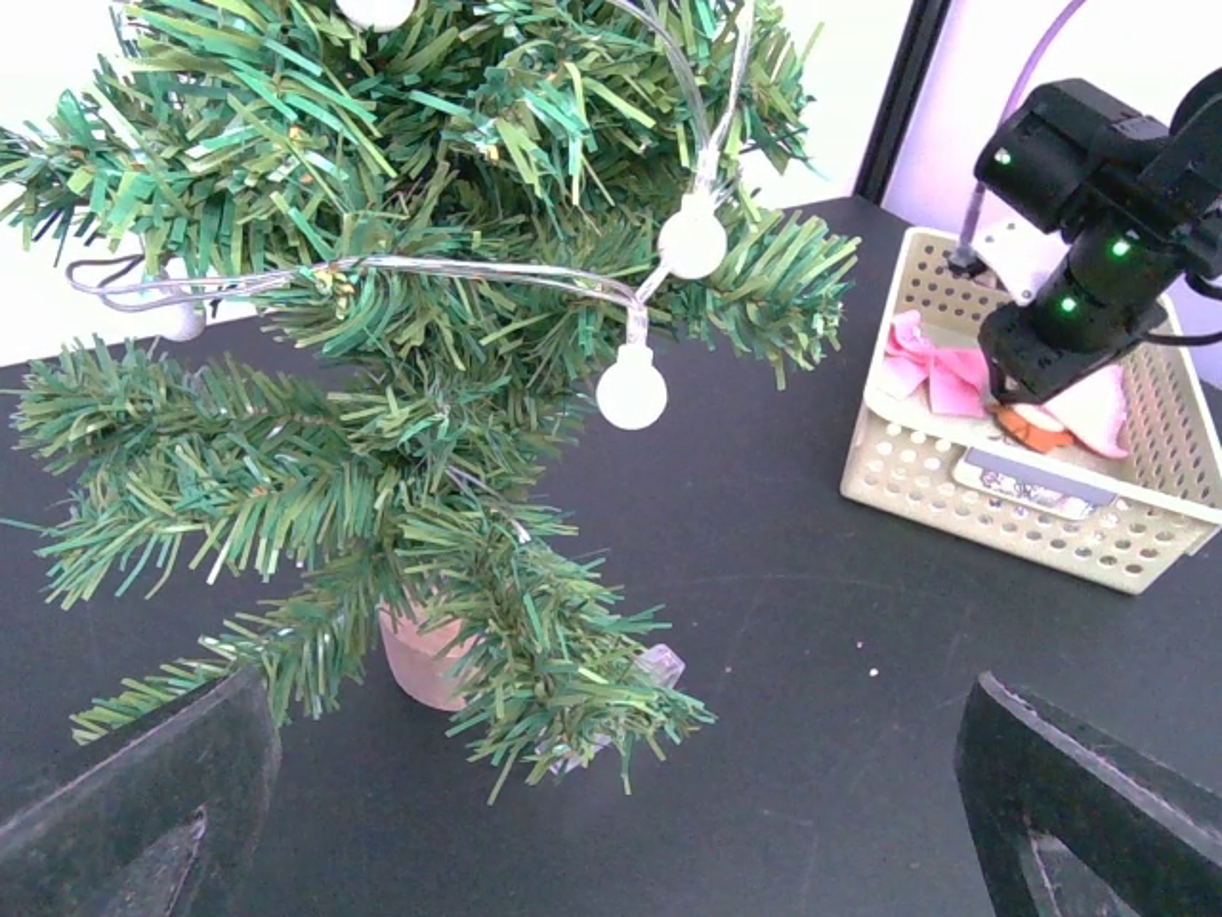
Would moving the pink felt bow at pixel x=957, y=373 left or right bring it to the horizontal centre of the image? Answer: Left
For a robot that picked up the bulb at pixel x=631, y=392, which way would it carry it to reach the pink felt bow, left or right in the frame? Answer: Right
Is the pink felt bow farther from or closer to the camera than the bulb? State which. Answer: Farther
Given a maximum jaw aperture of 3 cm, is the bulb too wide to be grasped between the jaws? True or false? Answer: False
